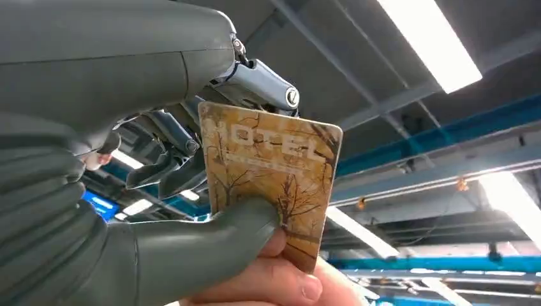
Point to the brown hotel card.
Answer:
[270, 182]

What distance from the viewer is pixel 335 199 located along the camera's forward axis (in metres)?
2.860

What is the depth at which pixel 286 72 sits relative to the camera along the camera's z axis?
2231 millimetres

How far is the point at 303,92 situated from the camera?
7.632ft
